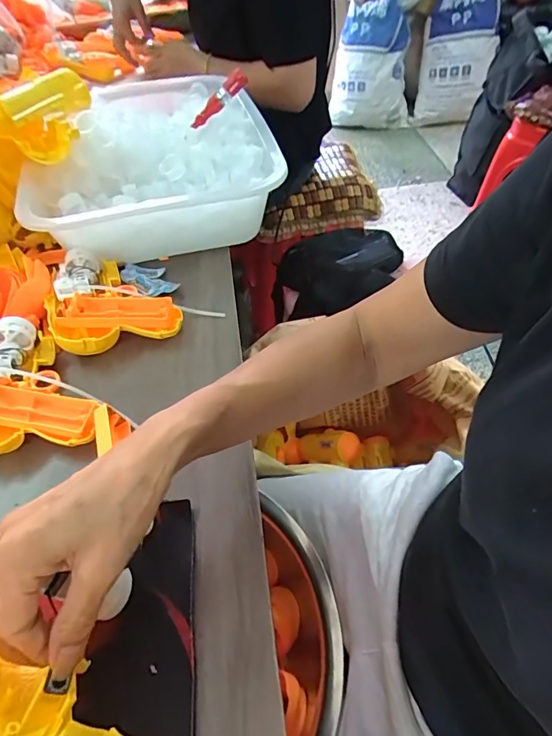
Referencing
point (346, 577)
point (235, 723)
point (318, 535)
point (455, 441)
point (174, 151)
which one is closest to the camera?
point (235, 723)

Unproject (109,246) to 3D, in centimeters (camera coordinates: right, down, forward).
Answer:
(-18.4, -13.4, 51.0)

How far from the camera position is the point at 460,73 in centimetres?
210.3

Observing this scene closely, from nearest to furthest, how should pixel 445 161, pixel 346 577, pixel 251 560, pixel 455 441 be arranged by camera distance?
1. pixel 251 560
2. pixel 346 577
3. pixel 455 441
4. pixel 445 161

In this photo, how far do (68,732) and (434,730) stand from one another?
0.24 metres

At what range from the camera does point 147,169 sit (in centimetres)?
55.1

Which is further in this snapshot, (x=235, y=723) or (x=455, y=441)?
(x=455, y=441)

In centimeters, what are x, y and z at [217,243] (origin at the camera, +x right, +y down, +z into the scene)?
(-7.1, -15.1, 55.8)

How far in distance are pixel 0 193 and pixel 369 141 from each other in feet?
6.27

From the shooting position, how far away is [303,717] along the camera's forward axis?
44.3 cm

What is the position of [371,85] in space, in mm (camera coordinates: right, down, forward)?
(440, -1300, 2128)

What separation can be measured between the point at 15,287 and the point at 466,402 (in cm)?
63.5

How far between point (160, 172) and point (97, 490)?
0.43 metres

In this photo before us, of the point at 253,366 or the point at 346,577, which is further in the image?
the point at 346,577

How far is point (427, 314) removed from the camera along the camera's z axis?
1.095 feet

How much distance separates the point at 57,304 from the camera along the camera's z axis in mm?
470

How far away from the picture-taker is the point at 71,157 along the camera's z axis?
0.53 metres

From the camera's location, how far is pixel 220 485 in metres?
0.36

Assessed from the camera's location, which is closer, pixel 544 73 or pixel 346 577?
pixel 346 577

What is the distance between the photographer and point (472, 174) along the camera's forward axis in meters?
1.70

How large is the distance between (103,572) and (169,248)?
1.293ft

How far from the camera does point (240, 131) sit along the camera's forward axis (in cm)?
57.1

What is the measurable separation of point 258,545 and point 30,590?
152mm
